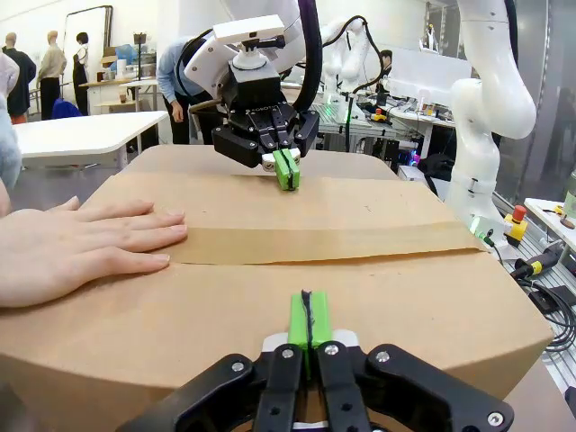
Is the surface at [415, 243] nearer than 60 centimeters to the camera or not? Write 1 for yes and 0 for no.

1

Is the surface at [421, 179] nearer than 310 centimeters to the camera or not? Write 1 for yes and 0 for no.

1

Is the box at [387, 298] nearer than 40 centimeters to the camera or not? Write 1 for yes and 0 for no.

1

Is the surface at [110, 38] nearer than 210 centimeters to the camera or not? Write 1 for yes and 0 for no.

0

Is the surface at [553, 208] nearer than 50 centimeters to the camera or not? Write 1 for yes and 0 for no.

0

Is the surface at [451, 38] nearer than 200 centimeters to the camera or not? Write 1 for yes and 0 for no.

0

